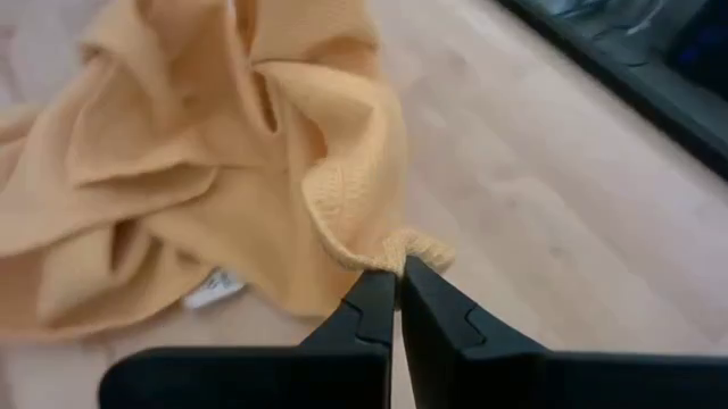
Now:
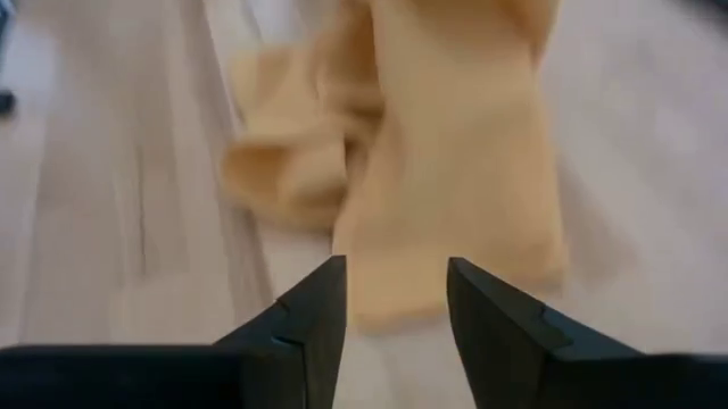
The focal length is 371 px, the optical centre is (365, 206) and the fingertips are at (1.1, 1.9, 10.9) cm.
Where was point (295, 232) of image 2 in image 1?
[60, 347]
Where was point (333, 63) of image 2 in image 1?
[84, 142]
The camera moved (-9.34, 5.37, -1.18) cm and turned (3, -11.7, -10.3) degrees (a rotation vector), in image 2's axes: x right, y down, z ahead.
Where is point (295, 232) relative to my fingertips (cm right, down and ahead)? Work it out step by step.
In image 1: (60, 347)
Lens distortion: small
Corrected for the turn = (60, 347) rotated by (-3, 11.7, 10.3) degrees = (148, 305)
Shift in x = 148 − 295 = -147 px
Pixels from centre = 148 − 365 = -217 px
Depth = (focal length × move right − pixels from centre × move ahead) / shift = (371 × (-9.34) − (-217) × (-1.18)) / (-147) = (-3465.14 − 256.06) / (-147) = -3721.2 / (-147) = 25.3 cm
Right of the camera = (x − centre x) × depth / focal length = (295 − 365) × 25.3 / 371 = -4.8 cm
Down from the camera = (y − centre y) × depth / focal length = (232 − 206) × 25.3 / 371 = 1.8 cm
From the fingertips = (right, down, depth) − fingertips = (-4.8, 1.8, 25.3) − (1.1, 1.9, 10.9) = (-5.9, -0.1, 14.4) cm
Between the fingers? no
